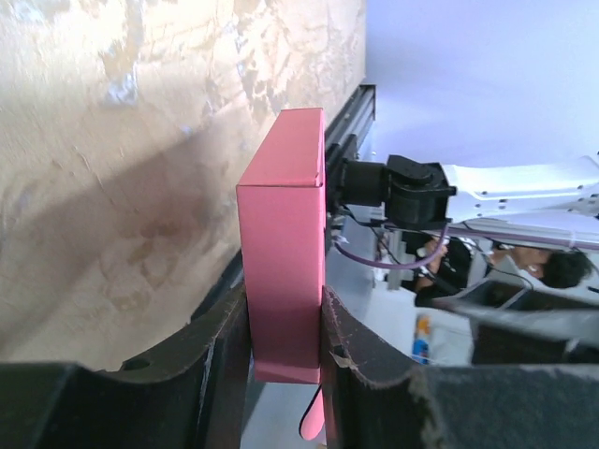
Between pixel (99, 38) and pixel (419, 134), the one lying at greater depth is pixel (419, 134).
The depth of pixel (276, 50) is 0.305 metres.
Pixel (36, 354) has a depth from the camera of 0.141 metres.
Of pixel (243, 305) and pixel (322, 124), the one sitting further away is pixel (322, 124).
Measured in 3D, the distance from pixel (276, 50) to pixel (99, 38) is 0.182 metres.
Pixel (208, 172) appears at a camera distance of 0.235 metres.
